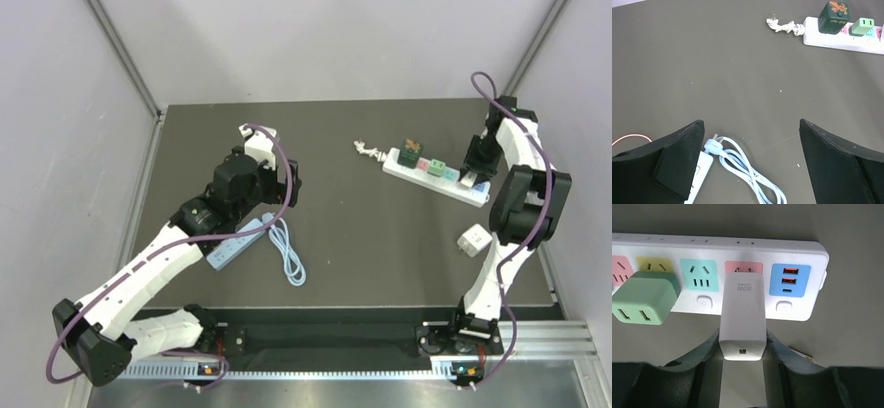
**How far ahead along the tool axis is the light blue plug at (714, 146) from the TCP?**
68 mm.

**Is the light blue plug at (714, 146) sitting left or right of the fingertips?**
Left.

